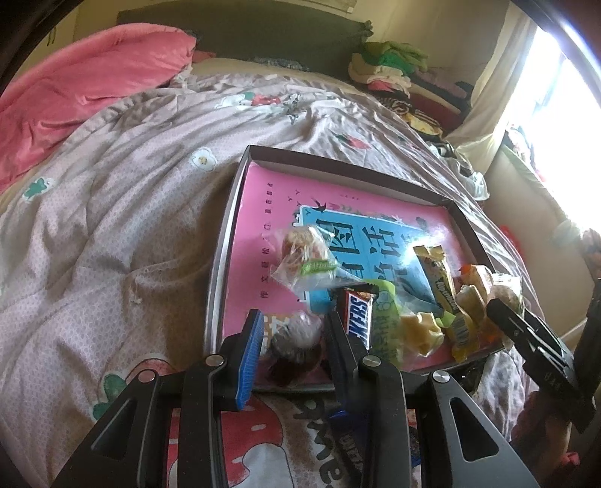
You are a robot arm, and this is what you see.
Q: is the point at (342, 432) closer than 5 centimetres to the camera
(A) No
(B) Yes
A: A
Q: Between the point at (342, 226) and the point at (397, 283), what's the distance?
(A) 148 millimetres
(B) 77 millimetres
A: B
